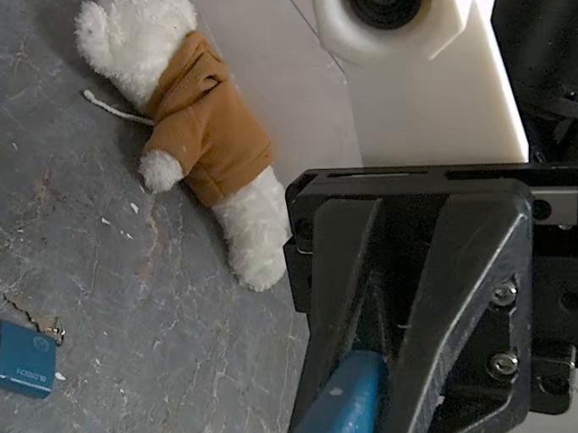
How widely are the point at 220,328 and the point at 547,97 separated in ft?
1.170

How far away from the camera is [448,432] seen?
14.0 cm

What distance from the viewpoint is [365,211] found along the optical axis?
164 millimetres

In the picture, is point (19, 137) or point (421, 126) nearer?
point (421, 126)

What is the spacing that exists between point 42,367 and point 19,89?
0.255 metres

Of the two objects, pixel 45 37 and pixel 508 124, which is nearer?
pixel 508 124

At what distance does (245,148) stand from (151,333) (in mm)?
220

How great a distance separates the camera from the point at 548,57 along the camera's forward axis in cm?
21.9

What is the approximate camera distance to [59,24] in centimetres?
59.5

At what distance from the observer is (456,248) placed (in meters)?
0.146

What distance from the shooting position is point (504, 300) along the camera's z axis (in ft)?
0.492

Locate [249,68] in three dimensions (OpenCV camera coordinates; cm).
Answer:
(-5.0, -16.4, 70.0)

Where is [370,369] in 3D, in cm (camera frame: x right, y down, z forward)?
(1.8, 3.2, 12.5)

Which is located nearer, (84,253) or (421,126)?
(421,126)

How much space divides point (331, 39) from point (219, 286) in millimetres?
426

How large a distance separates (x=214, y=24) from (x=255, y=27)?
0.167ft

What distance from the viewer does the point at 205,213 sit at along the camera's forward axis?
60.8 cm

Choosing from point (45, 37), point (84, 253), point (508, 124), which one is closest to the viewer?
point (508, 124)

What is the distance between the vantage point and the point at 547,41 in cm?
21.9

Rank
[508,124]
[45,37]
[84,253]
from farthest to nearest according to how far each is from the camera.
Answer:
[45,37] → [84,253] → [508,124]

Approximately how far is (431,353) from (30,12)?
1.857 ft

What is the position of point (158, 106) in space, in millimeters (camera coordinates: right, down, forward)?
(-132, -102, 576)

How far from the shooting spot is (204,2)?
27.17 inches
